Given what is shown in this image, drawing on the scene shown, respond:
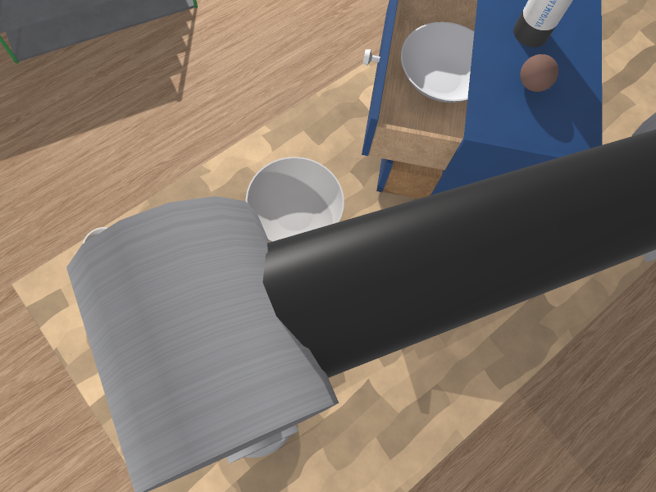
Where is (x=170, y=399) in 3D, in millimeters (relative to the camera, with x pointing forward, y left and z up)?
(225, 66, -64)

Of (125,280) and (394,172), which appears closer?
(125,280)

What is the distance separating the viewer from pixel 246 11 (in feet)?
6.49

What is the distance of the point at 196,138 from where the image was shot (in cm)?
178.4

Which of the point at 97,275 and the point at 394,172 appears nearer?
the point at 97,275

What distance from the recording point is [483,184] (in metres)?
0.33

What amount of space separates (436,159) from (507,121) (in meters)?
0.13

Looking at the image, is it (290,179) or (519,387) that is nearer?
(519,387)

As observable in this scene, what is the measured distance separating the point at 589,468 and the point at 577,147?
108.4 cm

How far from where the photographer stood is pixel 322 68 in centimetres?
191.5

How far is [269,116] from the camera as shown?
6.011ft

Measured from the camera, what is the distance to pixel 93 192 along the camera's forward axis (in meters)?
1.69

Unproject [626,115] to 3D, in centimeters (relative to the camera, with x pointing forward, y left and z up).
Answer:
(120.0, -66.3, 29.1)

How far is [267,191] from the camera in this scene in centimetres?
105.3

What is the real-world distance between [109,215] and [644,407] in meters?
1.71

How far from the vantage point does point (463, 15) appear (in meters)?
1.03

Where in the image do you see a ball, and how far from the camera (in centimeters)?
(539, 73), 83.1 centimeters

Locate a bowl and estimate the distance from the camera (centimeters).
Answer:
[294,197], 107.1 centimeters

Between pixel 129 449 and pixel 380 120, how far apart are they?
28.55 inches
